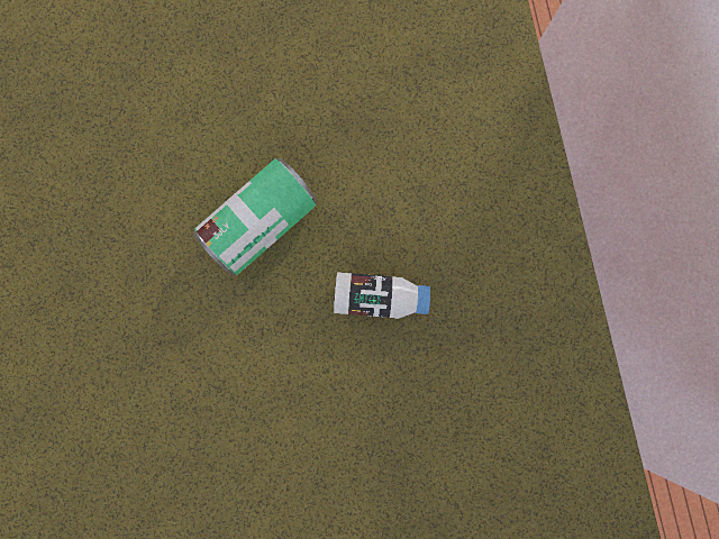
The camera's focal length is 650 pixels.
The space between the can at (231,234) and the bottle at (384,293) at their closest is 0.07m.
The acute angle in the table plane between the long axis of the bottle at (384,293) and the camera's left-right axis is 5°.
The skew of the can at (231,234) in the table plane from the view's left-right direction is 42°.
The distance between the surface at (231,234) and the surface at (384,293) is 0.17m.
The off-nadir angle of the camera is 6°.
